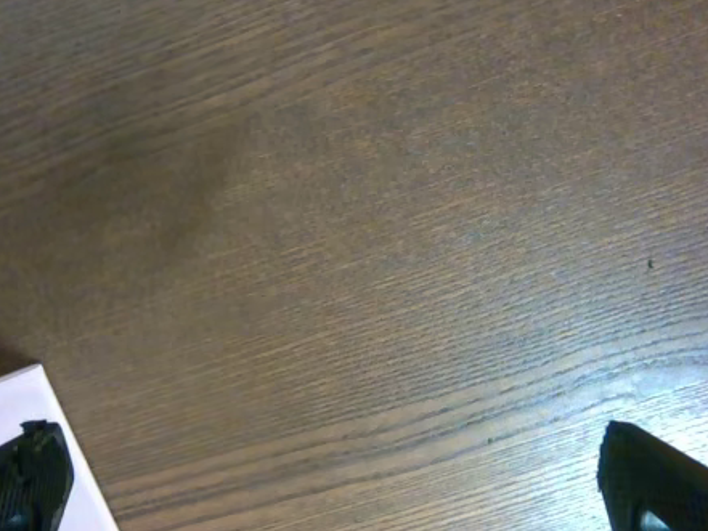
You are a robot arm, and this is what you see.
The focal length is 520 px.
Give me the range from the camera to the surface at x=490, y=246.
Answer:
22.6 centimetres.
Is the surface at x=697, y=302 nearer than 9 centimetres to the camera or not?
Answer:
No.
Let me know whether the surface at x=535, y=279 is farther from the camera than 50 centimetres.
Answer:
No.
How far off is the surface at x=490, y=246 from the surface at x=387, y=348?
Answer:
6.2 centimetres.
